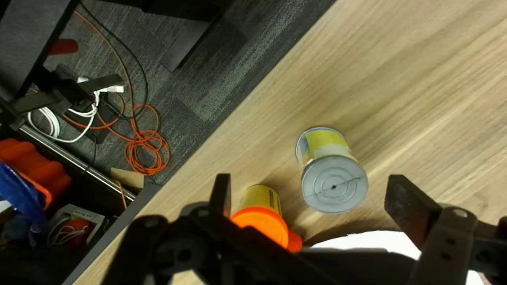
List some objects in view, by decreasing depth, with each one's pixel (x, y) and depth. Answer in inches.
- white power cable: [54, 133], 58.6 in
- orange extension cord: [152, 141], 58.0 in
- orange plastic bin: [50, 178], 51.0 in
- blue plastic bag: [23, 196], 46.4 in
- metal tin can: [333, 181], 7.8 in

